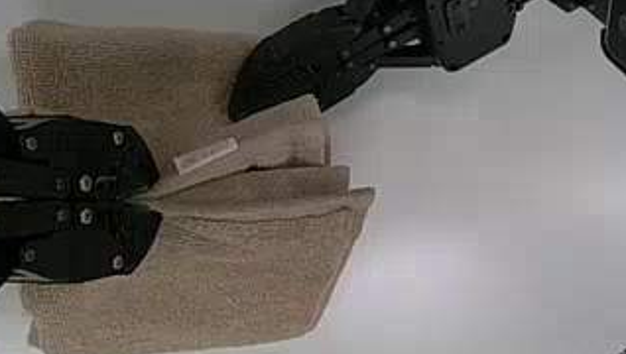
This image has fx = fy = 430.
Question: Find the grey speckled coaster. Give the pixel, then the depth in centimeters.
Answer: Not in view.

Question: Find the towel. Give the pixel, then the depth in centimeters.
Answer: x=195, y=288, 28.2 cm

